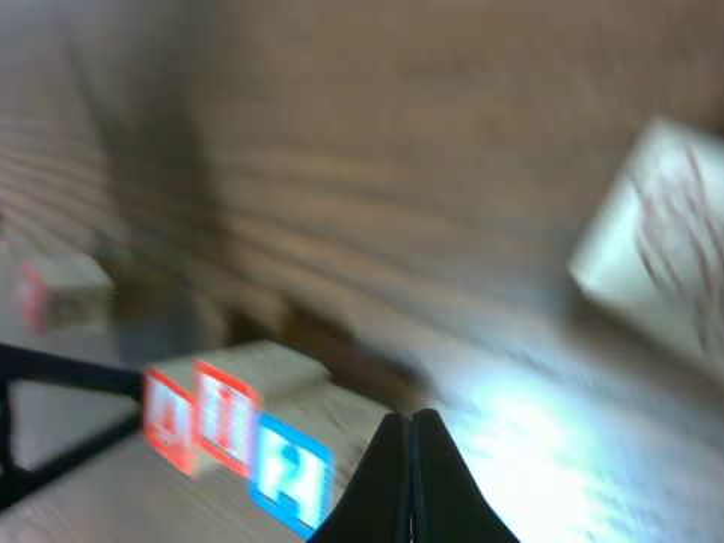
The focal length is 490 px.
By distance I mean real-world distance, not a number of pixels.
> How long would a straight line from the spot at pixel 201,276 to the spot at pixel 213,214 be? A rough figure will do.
3 centimetres.
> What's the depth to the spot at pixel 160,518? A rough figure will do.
25 centimetres.
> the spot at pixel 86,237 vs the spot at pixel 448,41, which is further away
The spot at pixel 86,237.
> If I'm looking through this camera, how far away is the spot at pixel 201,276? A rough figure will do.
21 centimetres.
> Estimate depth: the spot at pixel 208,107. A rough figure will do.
20 centimetres.
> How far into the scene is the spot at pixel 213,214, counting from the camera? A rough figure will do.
20 centimetres.
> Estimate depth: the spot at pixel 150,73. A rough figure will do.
23 centimetres.
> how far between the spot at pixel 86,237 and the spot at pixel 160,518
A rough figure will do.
15 centimetres.
